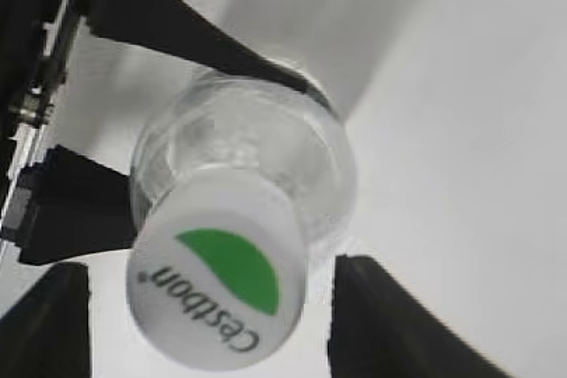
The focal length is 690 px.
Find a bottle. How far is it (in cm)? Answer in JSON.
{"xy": [244, 177], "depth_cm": 11.7}
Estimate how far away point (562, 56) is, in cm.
25.9
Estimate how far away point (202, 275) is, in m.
0.108
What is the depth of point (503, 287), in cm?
28.4
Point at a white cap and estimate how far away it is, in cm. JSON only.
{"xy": [219, 258], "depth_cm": 10.8}
